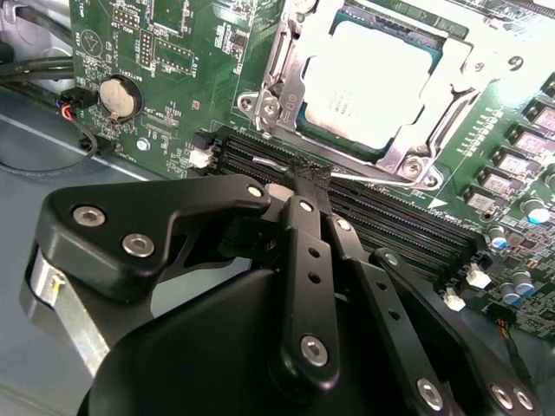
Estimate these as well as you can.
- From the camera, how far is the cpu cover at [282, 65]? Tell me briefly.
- About 14 centimetres.
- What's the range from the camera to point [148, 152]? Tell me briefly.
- Looks like 20 centimetres.
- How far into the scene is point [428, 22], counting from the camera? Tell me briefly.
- Roughly 12 centimetres.
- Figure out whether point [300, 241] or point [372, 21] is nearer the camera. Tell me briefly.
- It looks like point [300, 241] is nearer.
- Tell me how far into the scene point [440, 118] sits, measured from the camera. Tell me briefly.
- Looks like 14 centimetres.
